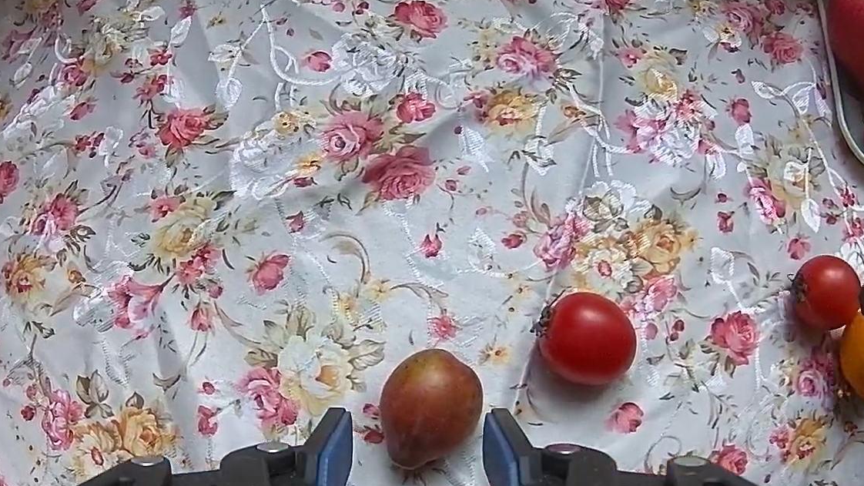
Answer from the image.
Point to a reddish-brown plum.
x=430, y=405
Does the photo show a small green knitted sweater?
No.
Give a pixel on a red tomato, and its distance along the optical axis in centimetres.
x=591, y=335, 20.1 centimetres
